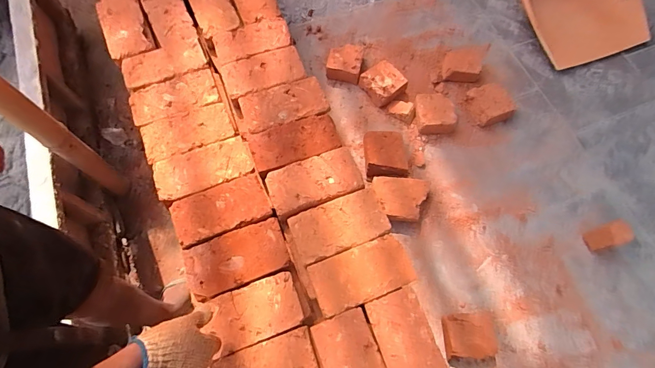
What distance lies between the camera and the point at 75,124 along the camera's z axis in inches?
50.68

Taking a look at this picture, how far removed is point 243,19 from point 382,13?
0.498m

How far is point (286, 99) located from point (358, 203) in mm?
302

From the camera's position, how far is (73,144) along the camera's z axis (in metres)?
1.004

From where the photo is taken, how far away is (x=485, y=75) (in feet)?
3.710

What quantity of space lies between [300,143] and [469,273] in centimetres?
51.1

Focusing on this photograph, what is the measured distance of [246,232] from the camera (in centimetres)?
74.5

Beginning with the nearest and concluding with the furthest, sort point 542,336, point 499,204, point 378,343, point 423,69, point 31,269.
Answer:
point 31,269 < point 378,343 < point 542,336 < point 499,204 < point 423,69

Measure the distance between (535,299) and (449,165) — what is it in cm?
38.2

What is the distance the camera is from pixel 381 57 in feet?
3.761

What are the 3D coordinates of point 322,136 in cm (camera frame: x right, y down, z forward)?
(-1.0, -10.6, 82.9)

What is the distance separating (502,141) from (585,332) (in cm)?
50.5

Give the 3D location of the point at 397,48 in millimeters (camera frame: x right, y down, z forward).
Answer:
(220, -424, 1160)

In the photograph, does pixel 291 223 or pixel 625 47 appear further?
pixel 625 47

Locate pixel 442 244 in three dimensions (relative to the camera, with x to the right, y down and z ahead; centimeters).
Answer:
(28.6, 15.1, 92.7)

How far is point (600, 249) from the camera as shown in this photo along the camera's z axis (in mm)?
899

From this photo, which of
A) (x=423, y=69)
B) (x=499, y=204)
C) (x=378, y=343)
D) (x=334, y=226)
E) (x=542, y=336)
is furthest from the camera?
(x=423, y=69)

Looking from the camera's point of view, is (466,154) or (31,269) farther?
(466,154)

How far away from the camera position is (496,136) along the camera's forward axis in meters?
1.040

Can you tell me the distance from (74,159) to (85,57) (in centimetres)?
70.5

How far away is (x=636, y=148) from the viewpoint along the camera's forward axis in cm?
101.6

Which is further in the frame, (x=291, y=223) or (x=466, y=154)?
(x=466, y=154)

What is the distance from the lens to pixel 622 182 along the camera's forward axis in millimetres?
981
